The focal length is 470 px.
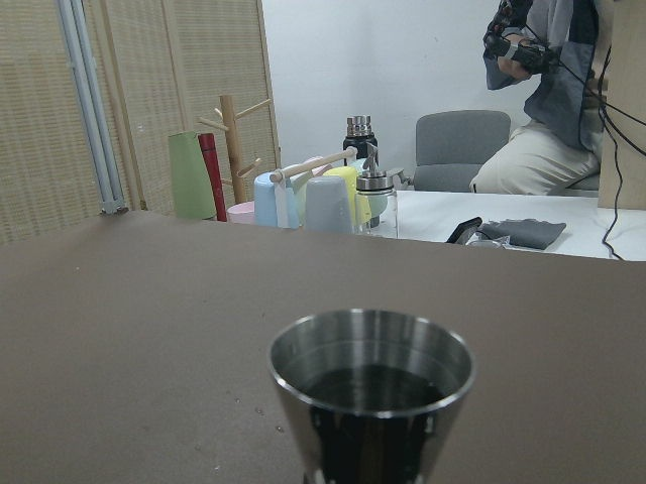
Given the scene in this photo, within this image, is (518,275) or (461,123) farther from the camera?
(461,123)

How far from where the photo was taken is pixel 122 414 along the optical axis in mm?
295

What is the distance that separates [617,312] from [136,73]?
1427 millimetres

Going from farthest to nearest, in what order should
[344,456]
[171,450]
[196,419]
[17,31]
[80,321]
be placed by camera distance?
1. [17,31]
2. [80,321]
3. [196,419]
4. [171,450]
5. [344,456]

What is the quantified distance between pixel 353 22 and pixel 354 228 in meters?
2.072

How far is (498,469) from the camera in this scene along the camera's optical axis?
0.750ft

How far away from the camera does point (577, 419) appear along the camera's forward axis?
255mm

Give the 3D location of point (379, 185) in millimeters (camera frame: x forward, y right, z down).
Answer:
(633, 75, -81)

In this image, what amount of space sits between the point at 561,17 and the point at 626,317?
1223mm

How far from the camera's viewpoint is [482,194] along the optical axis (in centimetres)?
117.8

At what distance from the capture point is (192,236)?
0.668m

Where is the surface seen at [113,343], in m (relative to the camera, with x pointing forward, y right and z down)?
(0.385, -0.173, 0.081)

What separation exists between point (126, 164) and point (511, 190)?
3.530 feet

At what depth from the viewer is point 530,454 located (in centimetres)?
23.6

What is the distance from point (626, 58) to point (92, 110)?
97.2 centimetres

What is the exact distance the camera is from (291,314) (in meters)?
0.406

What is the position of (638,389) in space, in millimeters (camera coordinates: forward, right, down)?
(273, 184, 85)

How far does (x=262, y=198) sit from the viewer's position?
71.6 centimetres

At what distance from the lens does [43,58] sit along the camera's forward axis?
118.7 centimetres

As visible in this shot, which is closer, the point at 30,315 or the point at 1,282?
the point at 30,315

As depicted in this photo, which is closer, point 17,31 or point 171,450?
point 171,450

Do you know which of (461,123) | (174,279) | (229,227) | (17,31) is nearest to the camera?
(174,279)

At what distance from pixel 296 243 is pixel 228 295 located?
15.9 cm
